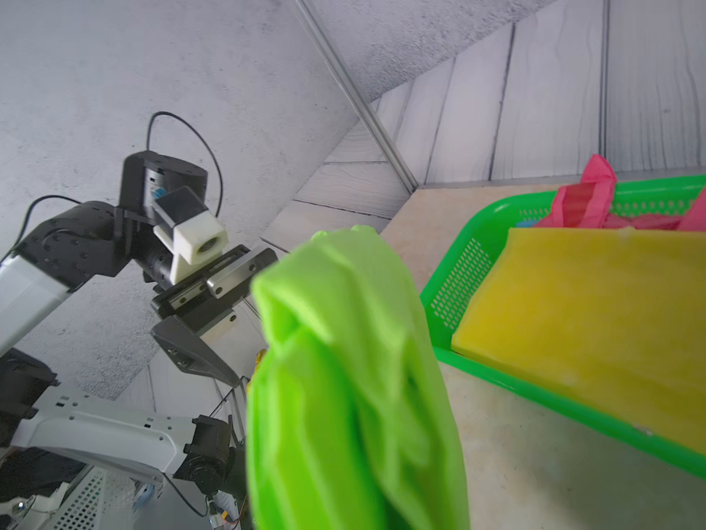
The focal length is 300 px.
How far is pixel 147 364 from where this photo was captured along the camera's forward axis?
696 mm

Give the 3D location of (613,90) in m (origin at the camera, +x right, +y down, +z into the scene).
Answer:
(0.365, -0.227, 0.410)

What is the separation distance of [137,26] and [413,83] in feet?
1.795

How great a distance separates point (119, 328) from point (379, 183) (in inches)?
27.65

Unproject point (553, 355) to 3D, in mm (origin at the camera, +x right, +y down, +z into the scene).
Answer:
(202, 85, 286)

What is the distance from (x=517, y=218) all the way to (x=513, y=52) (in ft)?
0.868

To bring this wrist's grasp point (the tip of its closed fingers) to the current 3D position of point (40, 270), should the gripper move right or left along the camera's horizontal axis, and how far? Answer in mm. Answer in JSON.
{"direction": "left", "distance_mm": 307}

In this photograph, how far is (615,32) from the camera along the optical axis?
380mm

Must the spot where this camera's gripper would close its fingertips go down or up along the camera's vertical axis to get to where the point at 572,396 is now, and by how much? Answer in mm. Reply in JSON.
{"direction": "down", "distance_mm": 56}

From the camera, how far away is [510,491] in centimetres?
29.2

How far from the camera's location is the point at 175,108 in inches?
24.92

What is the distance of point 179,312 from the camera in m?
0.247

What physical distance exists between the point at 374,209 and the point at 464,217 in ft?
0.967

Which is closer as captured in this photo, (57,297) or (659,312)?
(659,312)

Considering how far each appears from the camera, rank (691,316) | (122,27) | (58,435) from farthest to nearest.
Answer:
(122,27) → (58,435) → (691,316)

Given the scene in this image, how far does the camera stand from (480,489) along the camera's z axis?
310mm

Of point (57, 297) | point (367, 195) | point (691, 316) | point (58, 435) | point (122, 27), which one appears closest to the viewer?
point (691, 316)

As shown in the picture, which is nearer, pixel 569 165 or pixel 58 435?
pixel 58 435

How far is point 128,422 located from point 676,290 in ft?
2.110

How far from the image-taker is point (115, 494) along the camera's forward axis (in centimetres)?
67.8

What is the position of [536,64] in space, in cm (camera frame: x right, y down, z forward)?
(28.9, -29.2, 46.6)

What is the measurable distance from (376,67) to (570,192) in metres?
0.549

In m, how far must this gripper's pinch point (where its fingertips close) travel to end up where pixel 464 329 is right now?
0.304

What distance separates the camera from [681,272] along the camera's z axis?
0.260 m

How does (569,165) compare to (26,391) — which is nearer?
(26,391)

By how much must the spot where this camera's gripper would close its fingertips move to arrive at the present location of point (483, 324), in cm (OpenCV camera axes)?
(15.5, 1.4, 26.0)

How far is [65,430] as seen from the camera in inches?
14.30
